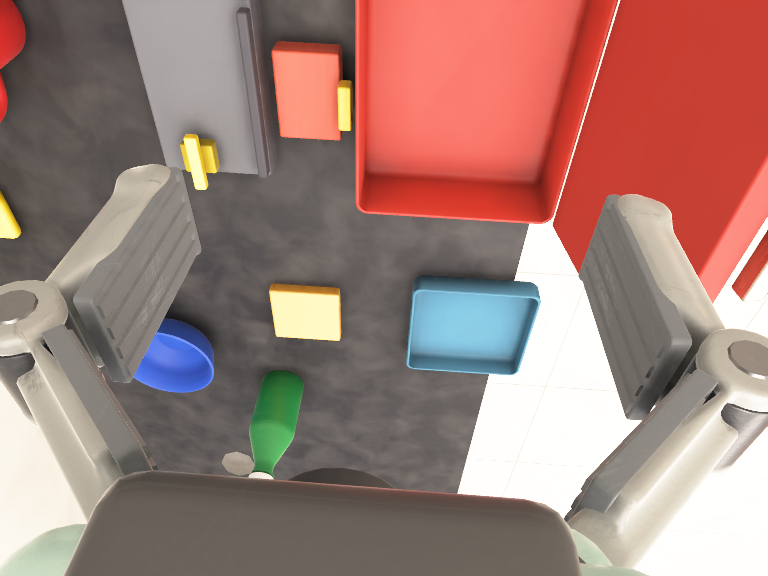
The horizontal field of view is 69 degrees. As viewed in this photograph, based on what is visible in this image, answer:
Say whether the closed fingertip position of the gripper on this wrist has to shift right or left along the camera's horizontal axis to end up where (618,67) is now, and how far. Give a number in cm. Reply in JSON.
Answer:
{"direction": "right", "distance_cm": 14.2}

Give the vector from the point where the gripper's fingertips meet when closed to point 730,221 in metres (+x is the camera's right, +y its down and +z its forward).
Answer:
(0.157, -0.014, 0.122)

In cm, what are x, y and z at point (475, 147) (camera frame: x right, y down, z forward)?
(7.8, -11.9, 47.5)

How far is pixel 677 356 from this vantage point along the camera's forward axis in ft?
0.316

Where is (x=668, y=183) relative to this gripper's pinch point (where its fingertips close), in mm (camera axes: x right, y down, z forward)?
(151, -40, 165)

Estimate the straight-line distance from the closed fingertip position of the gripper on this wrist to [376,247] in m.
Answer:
0.427

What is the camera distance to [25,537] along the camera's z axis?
7.128ft

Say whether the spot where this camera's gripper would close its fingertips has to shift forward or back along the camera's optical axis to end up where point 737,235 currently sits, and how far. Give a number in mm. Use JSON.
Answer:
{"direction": "forward", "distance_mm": 127}

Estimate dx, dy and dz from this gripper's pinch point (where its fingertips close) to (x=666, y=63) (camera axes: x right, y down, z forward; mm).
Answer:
(148, -103, 161)

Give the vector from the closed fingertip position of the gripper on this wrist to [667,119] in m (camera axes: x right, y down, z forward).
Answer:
(0.149, -0.074, 0.163)

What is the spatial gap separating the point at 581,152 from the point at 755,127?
162mm

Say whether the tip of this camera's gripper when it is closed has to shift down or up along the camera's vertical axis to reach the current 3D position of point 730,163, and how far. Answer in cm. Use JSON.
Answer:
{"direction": "up", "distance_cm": 4.0}

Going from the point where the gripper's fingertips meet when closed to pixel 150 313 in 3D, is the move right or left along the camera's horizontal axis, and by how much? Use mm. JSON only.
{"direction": "left", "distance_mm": 51}

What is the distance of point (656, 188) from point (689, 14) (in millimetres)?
87

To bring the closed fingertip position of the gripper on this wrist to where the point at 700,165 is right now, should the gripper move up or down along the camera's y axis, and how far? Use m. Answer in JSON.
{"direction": "up", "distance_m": 0.044}

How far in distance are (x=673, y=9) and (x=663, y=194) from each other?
0.308 ft

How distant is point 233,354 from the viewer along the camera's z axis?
694mm

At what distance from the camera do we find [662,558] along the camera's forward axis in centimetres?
276.9

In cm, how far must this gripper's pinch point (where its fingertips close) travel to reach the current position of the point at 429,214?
32.7

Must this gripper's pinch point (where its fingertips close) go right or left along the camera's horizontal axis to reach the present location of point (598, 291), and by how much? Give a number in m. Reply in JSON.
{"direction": "right", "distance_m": 0.048}
